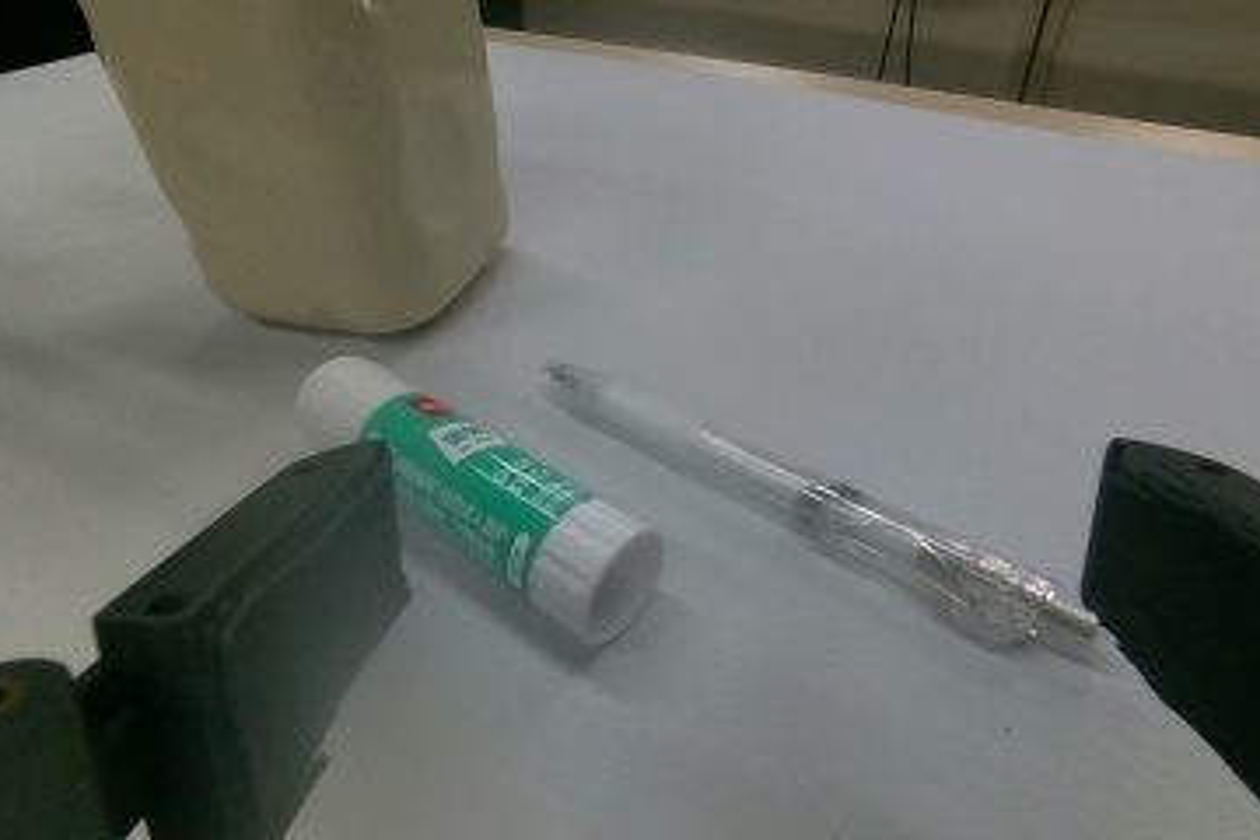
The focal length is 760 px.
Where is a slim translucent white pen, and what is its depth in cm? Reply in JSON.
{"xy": [1002, 603], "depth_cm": 15.1}
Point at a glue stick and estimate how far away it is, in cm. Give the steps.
Position in the image: (544, 533)
Edge pixels: (445, 535), (507, 446)
Span in the image = √((507 − 445)² + (535 − 446)²) = 108 px
Actual span ≈ 2.2 cm
Depth = focal length × actual span ÷ span in the image = 760 × 2.2 ÷ 108 = 15.5 cm
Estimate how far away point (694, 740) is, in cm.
13.6
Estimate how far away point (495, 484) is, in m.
0.15
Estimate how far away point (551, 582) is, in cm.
14.0
